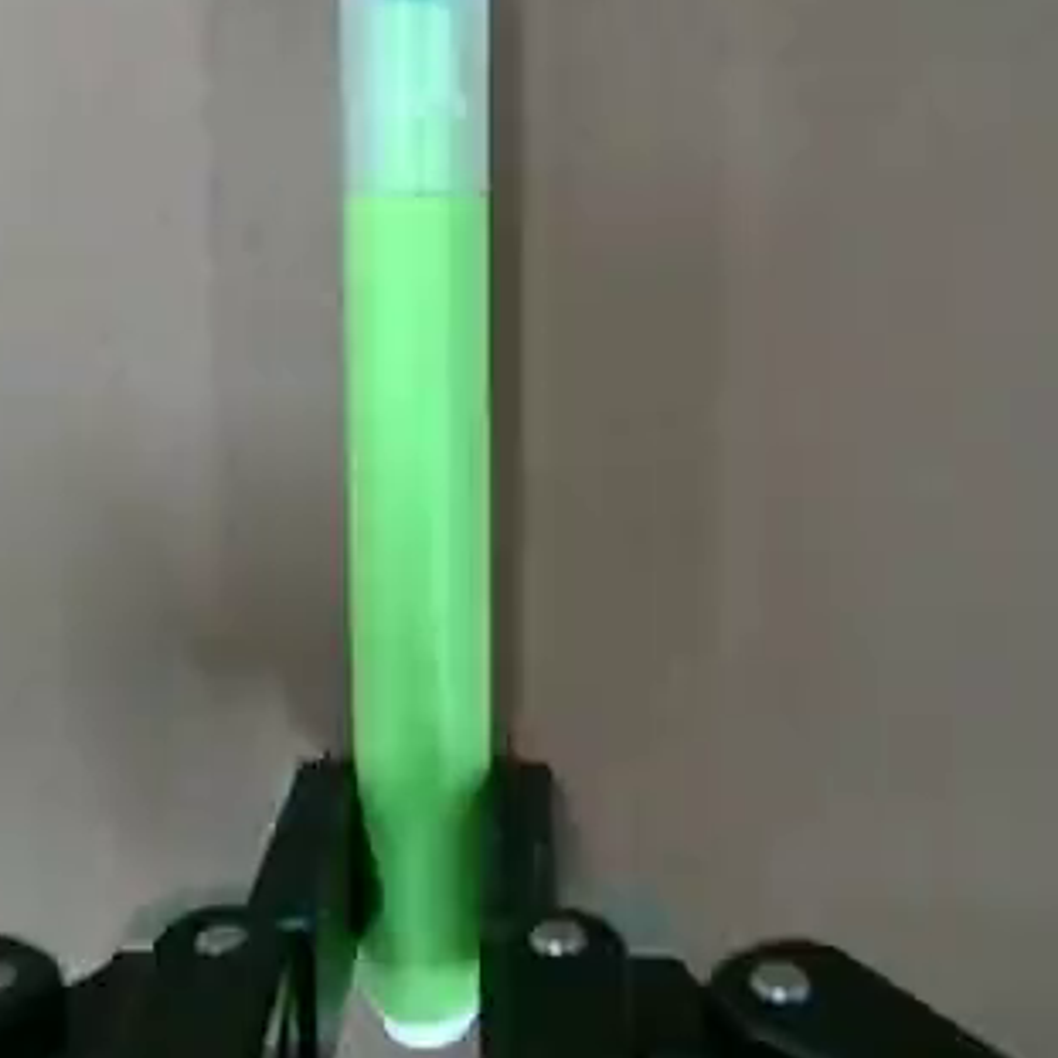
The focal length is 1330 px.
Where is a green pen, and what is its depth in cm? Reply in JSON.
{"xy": [420, 443], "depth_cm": 13.3}
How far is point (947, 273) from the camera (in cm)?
15.1
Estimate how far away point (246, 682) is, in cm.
16.0
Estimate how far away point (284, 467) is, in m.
0.155
